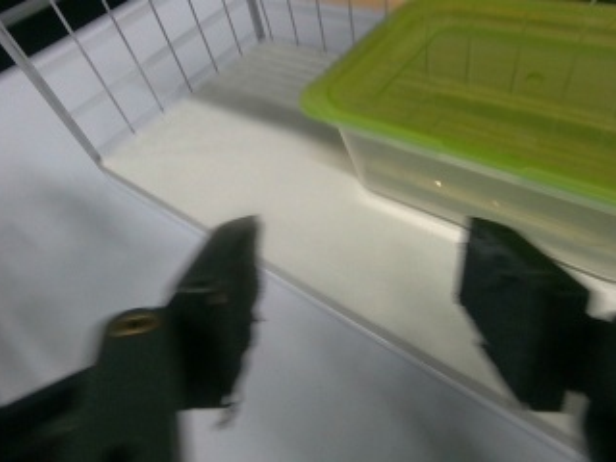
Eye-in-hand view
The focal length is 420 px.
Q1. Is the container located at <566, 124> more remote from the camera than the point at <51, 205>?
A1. no

